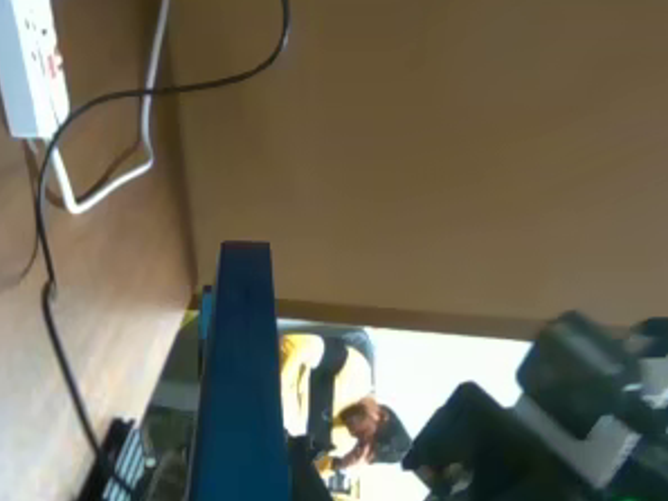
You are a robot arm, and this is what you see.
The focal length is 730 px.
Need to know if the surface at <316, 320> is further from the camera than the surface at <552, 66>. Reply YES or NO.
YES

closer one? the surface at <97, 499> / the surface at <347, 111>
The surface at <97, 499>

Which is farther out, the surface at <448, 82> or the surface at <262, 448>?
The surface at <448, 82>

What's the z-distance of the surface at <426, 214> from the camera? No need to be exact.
95 cm

